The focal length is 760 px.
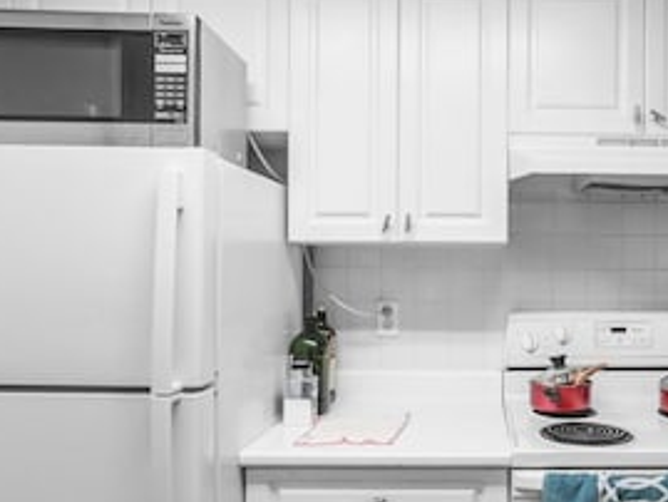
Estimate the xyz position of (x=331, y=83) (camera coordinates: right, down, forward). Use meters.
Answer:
(0.01, -0.49, 2.32)

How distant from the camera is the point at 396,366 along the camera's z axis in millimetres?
2546

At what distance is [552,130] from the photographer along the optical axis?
86.5 inches

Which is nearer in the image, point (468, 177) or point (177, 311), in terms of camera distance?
point (177, 311)

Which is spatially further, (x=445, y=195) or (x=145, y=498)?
(x=445, y=195)

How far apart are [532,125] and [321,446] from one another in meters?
1.10

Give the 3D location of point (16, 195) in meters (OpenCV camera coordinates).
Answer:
(-0.63, -0.11, 1.73)

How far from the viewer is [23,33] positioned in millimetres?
1940

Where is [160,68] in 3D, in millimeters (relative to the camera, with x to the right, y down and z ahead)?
(-378, -413, 1882)

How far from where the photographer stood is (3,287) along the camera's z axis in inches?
67.7

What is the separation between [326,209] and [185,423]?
0.86 metres

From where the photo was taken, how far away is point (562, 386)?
7.06ft

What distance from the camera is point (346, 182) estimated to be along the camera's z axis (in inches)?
90.6

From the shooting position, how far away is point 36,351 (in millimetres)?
1703

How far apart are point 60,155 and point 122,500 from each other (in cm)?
73

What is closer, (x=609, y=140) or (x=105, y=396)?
(x=105, y=396)

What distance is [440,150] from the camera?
2.25m

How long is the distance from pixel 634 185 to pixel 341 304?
40.9 inches

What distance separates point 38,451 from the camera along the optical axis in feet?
5.57

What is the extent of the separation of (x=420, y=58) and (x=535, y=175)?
0.49 meters

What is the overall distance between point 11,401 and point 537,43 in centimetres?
165
